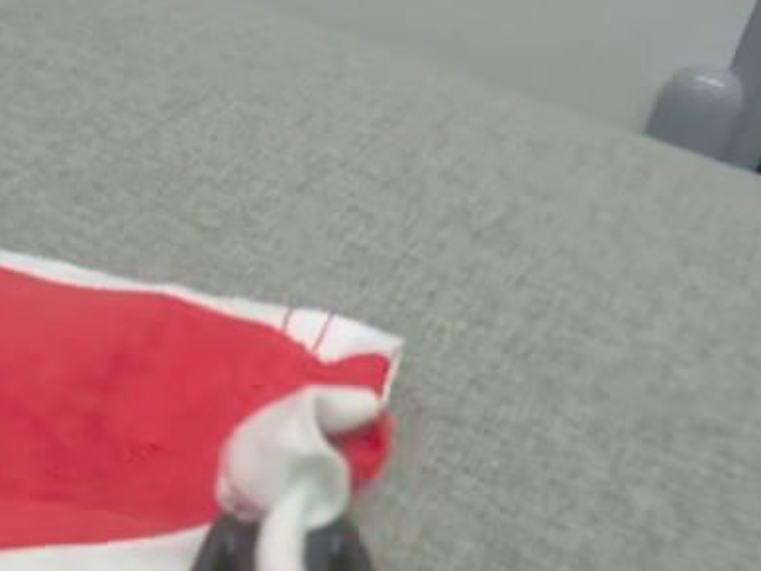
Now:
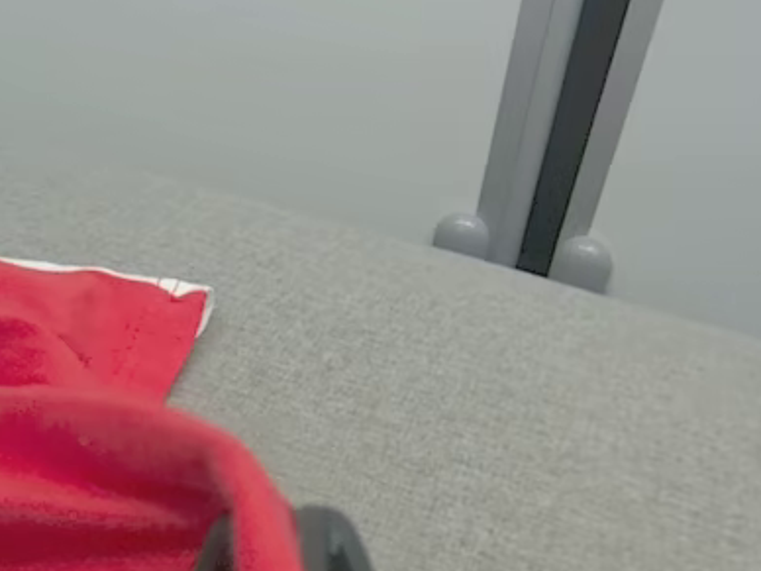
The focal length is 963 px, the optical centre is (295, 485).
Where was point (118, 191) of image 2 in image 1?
[220, 61]
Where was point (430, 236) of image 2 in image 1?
[654, 102]
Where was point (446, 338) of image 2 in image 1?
out of view
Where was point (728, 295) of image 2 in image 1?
out of view
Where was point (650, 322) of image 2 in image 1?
out of view
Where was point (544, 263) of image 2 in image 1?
out of view
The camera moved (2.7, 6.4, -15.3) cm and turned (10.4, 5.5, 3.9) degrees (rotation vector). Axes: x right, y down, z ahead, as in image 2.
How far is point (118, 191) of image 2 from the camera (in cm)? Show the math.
Match in image 1: (220, 61)
Lens distortion: small
Corrected for the turn = (220, 61) rotated by (-10.4, -5.5, -3.9) degrees = (111, 261)
Disparity in y = 261 - 191 = 70 px
Pixels from centre = 261 - 485 = -224 px
Depth = (focal length * move down - pixels from centre * move ahead) / disparity = (963 * 6.4 - (-224) * (-15.3)) / 70 = (6163.2 - 3427.2) / 70 = 2736 / 70 = 39.1 cm
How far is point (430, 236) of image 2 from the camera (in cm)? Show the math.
Match in image 1: (654, 102)
Lens distortion: small
Corrected for the turn = (654, 102) rotated by (-10.4, -5.5, -3.9) degrees = (517, 282)
Disparity in x = 517 - 430 = 87 px
Pixels from centre = 517 - 295 = 222 px
Depth = (focal length * move right - pixels from centre * move ahead) / disparity = (963 * 2.7 - 222 * (-15.3)) / 87 = (2600.1 - (-3396.6)) / 87 = 5996.7 / 87 = 68.9 cm
